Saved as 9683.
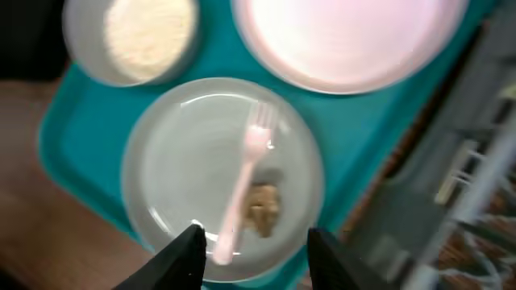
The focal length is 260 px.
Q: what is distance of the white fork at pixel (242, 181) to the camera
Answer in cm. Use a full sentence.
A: The z-distance from the camera to the white fork at pixel (242, 181) is 25 centimetres.
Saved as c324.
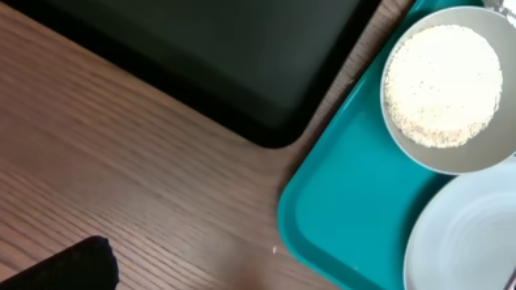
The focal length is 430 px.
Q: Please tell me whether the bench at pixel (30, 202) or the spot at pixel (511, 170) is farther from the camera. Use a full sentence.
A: Of the two, the bench at pixel (30, 202) and the spot at pixel (511, 170), the farther is the bench at pixel (30, 202).
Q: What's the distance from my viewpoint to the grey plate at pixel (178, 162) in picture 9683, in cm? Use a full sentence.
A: The scene depth at the grey plate at pixel (178, 162) in picture 9683 is 26 centimetres.
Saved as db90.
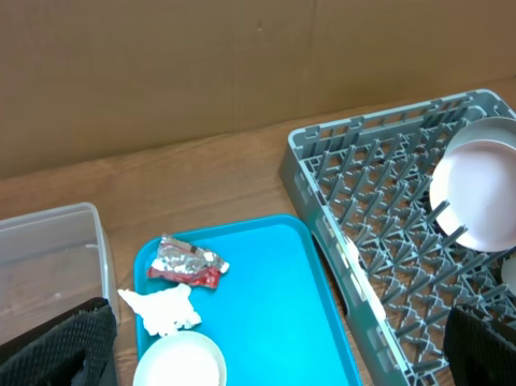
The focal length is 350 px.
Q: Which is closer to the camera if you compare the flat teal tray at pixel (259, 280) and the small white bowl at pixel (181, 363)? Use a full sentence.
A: Looking at the flat teal tray at pixel (259, 280) and the small white bowl at pixel (181, 363), what sits nearer the lens is the small white bowl.
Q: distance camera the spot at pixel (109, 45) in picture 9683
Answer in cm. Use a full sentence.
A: From the lens, the spot at pixel (109, 45) in picture 9683 is about 26 centimetres away.
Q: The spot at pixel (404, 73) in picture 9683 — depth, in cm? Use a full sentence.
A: From where the picture was taken, the spot at pixel (404, 73) in picture 9683 is about 22 centimetres away.
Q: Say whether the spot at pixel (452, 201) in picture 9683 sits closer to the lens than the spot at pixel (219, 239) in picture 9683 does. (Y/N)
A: Y
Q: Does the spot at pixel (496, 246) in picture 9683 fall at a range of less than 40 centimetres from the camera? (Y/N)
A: Y
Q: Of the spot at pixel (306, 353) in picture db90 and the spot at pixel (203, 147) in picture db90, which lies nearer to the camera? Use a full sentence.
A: For the spot at pixel (306, 353) in picture db90 versus the spot at pixel (203, 147) in picture db90, closer to the camera is the spot at pixel (306, 353) in picture db90.
